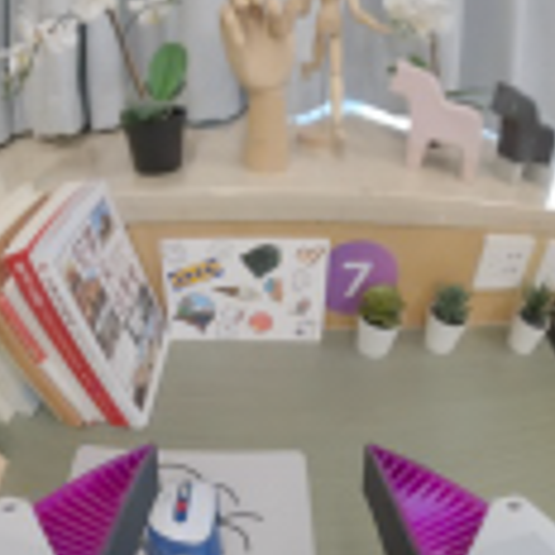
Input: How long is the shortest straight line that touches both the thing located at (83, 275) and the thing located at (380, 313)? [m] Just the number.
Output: 0.25
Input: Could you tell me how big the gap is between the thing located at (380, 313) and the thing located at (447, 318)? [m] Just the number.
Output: 0.04
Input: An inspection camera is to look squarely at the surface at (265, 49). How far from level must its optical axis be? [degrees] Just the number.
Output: 7
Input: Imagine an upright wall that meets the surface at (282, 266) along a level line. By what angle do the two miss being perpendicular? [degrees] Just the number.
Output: 81
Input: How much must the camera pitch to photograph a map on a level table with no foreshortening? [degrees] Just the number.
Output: 55
